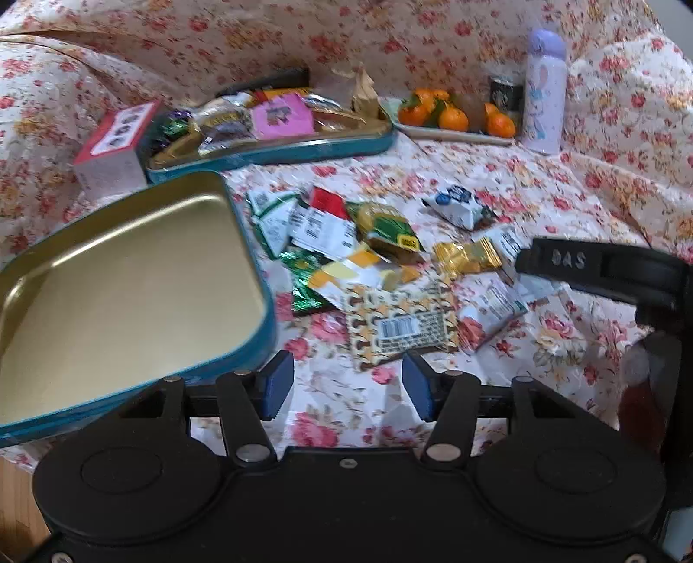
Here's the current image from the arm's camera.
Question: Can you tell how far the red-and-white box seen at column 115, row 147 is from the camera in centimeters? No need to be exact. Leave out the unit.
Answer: 27

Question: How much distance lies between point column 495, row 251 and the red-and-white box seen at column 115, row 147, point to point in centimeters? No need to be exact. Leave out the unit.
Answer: 41

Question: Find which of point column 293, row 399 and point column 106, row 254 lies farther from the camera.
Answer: point column 106, row 254

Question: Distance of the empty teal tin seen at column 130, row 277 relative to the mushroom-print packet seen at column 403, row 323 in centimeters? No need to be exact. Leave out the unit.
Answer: 22

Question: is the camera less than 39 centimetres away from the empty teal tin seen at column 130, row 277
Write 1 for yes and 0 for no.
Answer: 1

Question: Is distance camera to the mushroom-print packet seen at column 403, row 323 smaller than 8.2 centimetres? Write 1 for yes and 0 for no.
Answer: 0

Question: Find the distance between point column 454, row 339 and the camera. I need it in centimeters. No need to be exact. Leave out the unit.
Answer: 19

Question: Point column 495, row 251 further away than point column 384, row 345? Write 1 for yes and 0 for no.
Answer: 1

